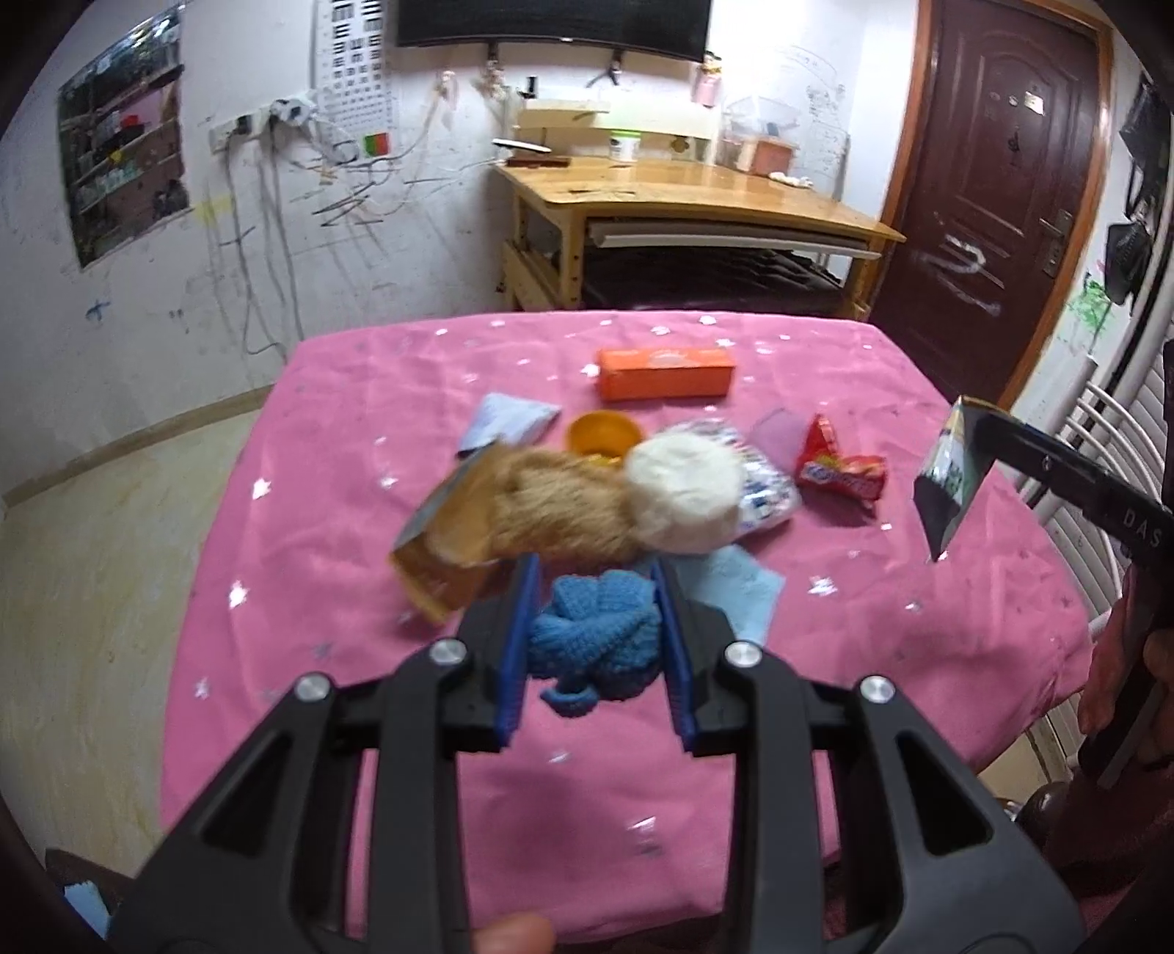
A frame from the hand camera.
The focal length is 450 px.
the white ball measured width - 0.049 metres
the orange box distance from lens - 0.282 metres
farther object (the red wrapper | the tan furry toy) - the red wrapper
less depth (the white ball vs the packet) - the packet
